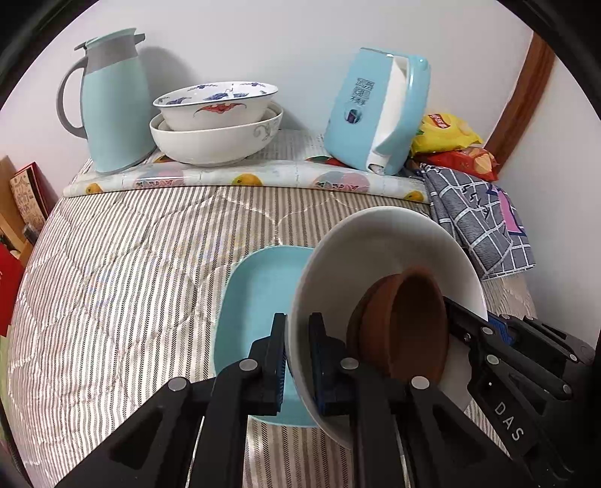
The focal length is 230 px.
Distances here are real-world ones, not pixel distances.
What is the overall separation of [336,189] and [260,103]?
0.151m

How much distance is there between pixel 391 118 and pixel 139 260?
1.134ft

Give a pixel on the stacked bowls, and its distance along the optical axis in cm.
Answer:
(214, 124), 22.1 cm

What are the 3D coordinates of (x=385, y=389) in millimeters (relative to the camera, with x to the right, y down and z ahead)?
(30, 44, 66)

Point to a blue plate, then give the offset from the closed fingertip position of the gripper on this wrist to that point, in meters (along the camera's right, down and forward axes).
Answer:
[259, 293], offset (-0.031, -0.007, 0.063)

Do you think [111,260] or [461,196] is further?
[461,196]

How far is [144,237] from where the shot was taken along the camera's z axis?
22.4 centimetres

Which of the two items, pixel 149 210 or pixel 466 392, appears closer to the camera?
pixel 466 392

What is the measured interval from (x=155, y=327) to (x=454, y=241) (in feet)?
0.792

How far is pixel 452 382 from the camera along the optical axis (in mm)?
102

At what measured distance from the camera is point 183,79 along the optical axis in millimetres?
276

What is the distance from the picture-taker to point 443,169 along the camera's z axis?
284 millimetres

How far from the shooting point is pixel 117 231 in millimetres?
220

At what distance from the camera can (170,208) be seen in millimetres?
251

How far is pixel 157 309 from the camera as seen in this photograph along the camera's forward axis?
185 millimetres

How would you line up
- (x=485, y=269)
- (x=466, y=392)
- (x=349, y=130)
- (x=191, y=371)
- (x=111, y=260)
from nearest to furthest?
(x=466, y=392) → (x=191, y=371) → (x=111, y=260) → (x=485, y=269) → (x=349, y=130)

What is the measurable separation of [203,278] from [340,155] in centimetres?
26.6

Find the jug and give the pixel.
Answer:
(109, 105)

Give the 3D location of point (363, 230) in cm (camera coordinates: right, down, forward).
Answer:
(3.5, -1.6, 11.5)

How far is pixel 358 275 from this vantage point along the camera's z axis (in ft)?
0.422

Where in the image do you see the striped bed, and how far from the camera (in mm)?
[132, 282], 194 mm
